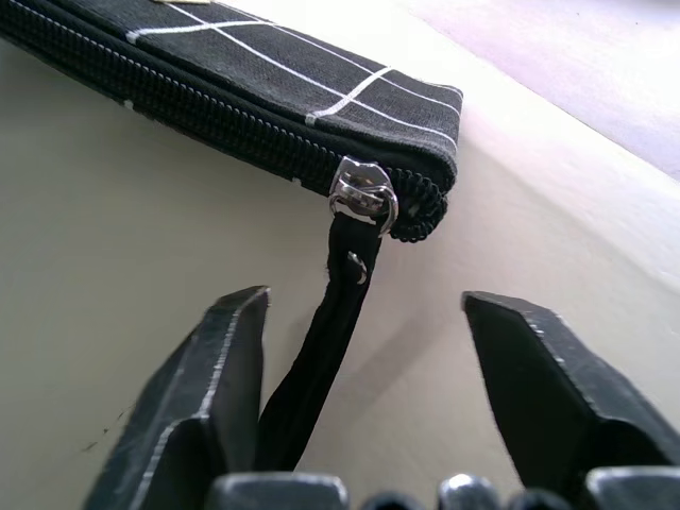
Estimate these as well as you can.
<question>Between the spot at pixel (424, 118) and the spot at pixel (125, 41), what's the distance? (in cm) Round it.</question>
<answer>8 cm</answer>
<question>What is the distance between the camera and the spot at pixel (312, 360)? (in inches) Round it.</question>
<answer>4 in</answer>
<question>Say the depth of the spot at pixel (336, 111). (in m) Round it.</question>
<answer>0.11 m</answer>
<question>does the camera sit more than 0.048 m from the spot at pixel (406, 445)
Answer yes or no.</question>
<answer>Yes</answer>
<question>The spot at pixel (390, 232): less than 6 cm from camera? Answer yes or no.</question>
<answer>No</answer>
